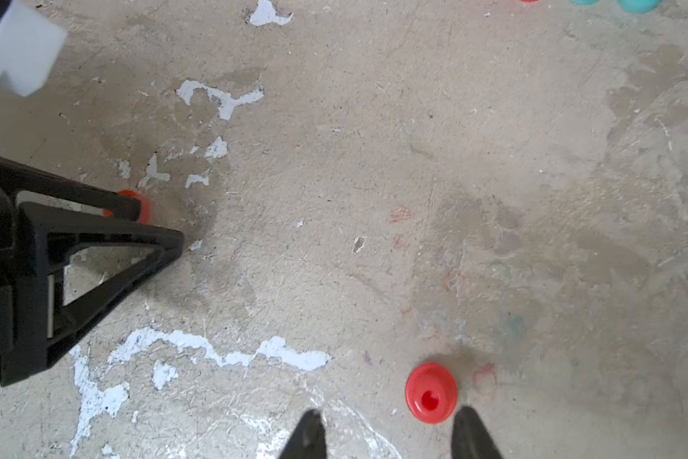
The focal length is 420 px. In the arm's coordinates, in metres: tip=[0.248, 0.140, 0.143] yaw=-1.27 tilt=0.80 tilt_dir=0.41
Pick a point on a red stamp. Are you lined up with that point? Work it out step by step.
Red stamp: pixel (429, 393)
Spot straight below the gripper: (412, 391)
Error right in the picture ~ 0.008 m
Error up in the picture ~ -0.001 m
Picture right, in the arm's axes = (cos(yaw), sin(yaw)) = (cos(-1.27), sin(-1.27)) = (0.296, -0.955)
Picture up, in the arm's axes = (-sin(yaw), cos(yaw)) = (0.955, 0.296)
Move = error right * picture right + error up * picture up = 0.008 * (0.296, -0.955) + (-0.001) * (0.955, 0.296) = (0.001, -0.008) m
Target = tip + move = (0.248, 0.140) + (0.001, -0.008) = (0.249, 0.132) m
Distance to move = sqrt(0.001**2 + (-0.008)**2) = 0.008 m
Lined up (within 0.02 m)? 0.008 < 0.02, so yes
